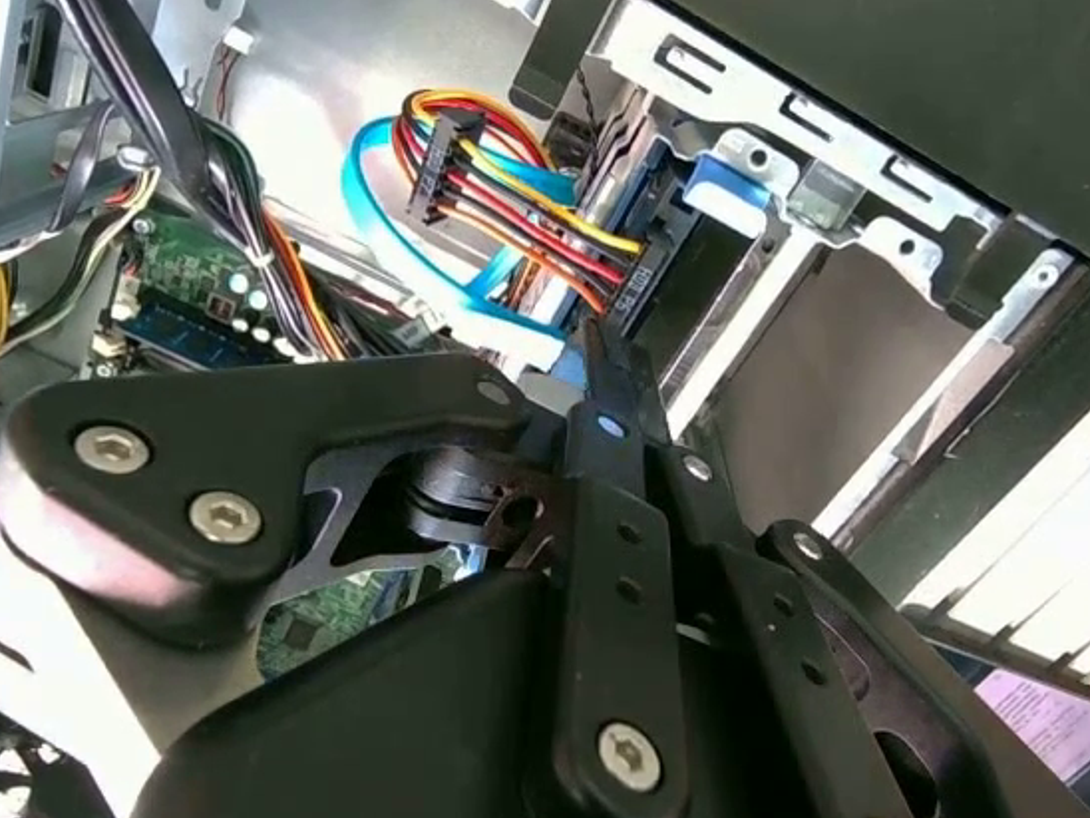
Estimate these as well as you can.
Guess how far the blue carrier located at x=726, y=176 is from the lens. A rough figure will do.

Roughly 15 centimeters

